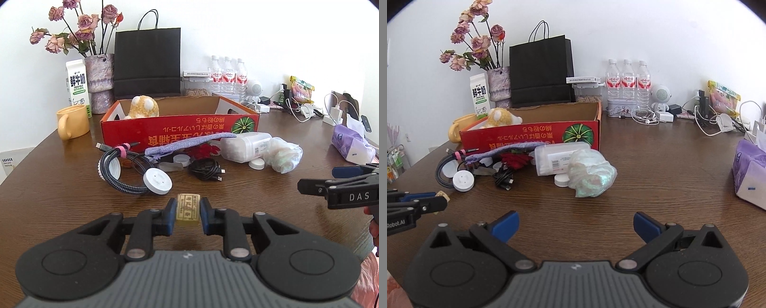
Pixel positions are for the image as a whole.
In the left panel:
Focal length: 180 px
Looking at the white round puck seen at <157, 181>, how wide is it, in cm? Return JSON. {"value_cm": 4.0}
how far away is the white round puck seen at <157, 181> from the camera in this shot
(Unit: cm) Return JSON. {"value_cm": 23.4}
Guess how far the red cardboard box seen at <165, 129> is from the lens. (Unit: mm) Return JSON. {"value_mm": 330}
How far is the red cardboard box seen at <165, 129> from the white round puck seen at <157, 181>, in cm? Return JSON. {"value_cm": 12.9}
